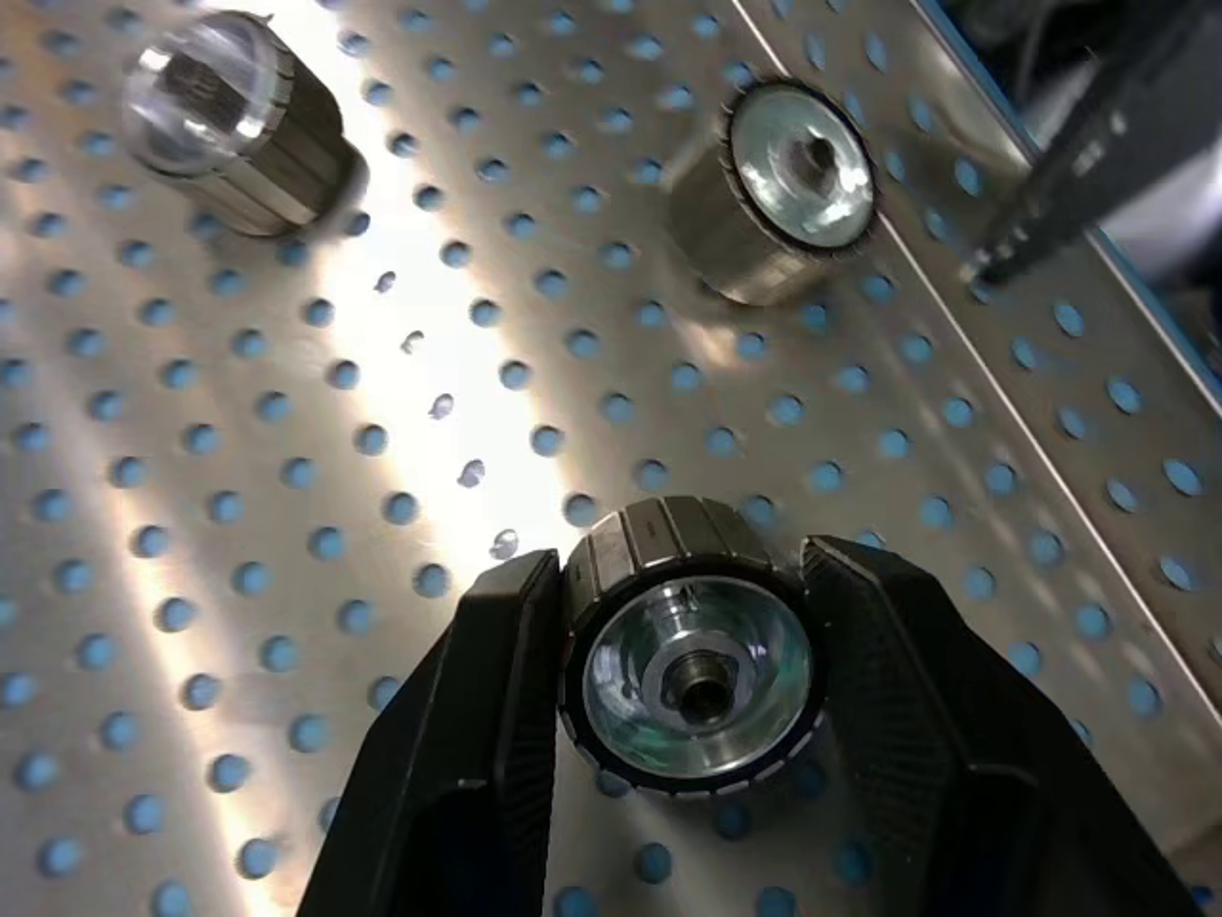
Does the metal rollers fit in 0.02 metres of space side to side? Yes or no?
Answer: No
